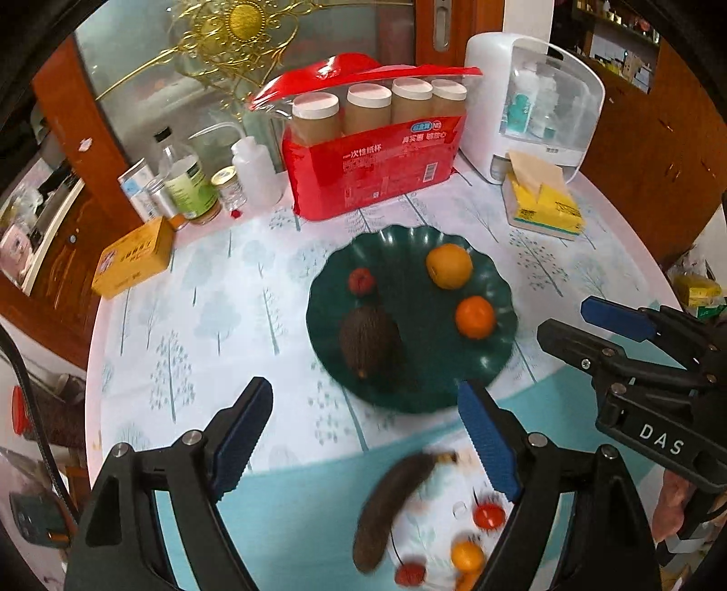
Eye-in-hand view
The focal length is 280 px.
**Question:** If you measured straight from the dark green scalloped plate at <500, 359> to the dark brown banana at <391, 509> with a ruler, what would you get, in centimeters? Return JSON.
**Answer:** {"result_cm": 18.9}

**Question:** what depth is the dark green scalloped plate at <500, 359> at
In centimeters, please. Return JSON.
**Answer:** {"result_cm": 27.3}

**Question:** What's the distance to the dark brown banana at <391, 509> from the camera position, in centimeters? Return JSON.
**Answer:** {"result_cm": 20.1}

**Question:** How far back from the lens is the surface at <159, 280>, in centimeters? Return JSON.
**Answer:** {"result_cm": 38.4}

